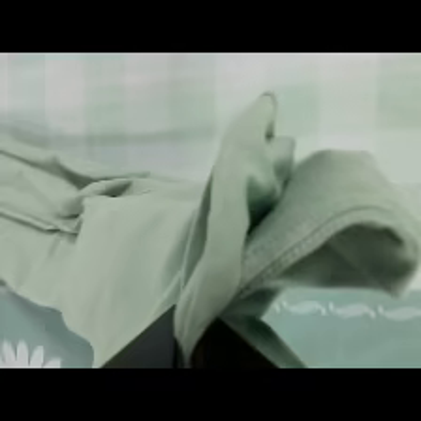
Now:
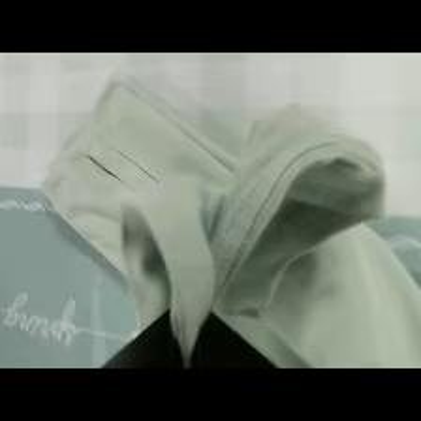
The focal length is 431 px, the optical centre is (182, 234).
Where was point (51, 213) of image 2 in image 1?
out of view
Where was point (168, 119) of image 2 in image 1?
out of view
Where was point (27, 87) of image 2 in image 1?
out of view
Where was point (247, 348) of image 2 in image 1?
on the gripper
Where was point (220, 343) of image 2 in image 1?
on the gripper
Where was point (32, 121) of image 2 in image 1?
out of view
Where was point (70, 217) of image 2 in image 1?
out of view
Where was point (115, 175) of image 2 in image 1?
out of view
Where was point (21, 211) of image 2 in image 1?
out of view
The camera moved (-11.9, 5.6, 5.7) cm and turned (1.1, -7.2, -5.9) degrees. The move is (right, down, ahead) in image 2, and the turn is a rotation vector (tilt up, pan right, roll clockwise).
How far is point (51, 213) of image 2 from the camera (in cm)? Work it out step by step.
Same point in image 1: out of view, so can't triangulate
Estimated depth ≈ 42.5 cm
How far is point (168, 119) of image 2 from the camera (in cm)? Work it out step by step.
Same point in image 1: out of view, so can't triangulate
Estimated depth ≈ 39.0 cm
